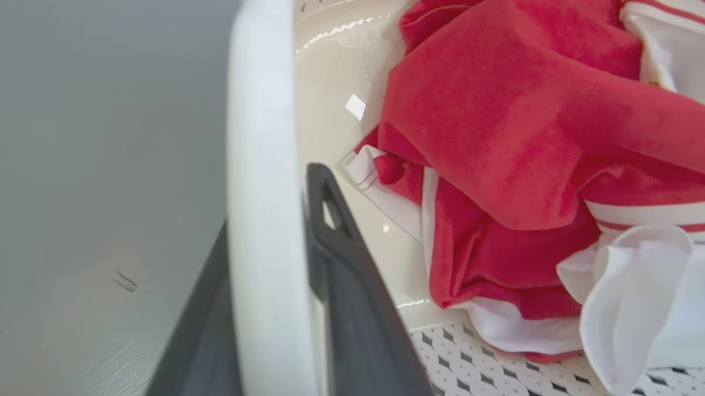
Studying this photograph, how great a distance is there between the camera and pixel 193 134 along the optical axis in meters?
0.339

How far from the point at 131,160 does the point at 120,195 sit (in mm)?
35

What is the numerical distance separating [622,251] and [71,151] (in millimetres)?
393

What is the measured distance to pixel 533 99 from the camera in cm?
16.8

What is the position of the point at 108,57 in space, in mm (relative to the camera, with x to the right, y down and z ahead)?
(-221, -128, 336)

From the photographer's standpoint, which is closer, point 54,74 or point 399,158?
point 399,158

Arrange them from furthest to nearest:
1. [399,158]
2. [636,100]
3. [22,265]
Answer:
[22,265], [399,158], [636,100]

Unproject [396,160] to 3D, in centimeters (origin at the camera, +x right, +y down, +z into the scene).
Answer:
(2.1, -1.9, 20.9)

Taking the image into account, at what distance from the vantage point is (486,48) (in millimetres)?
170

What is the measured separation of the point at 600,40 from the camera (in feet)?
0.591

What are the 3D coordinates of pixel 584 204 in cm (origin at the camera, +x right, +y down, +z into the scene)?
(10.3, 0.2, 20.7)

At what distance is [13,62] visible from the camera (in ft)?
1.023

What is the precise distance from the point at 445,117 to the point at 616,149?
0.068 meters

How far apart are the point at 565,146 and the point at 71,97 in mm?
374

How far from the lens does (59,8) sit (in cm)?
32.5

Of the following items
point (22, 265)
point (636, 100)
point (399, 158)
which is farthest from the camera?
point (22, 265)

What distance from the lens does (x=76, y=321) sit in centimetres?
34.2

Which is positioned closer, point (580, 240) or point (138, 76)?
point (580, 240)

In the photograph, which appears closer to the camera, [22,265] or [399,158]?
[399,158]

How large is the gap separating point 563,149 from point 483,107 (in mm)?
37

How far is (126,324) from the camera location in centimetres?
35.7

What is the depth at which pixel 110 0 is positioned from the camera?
0.326 meters

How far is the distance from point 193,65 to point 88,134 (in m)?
0.115
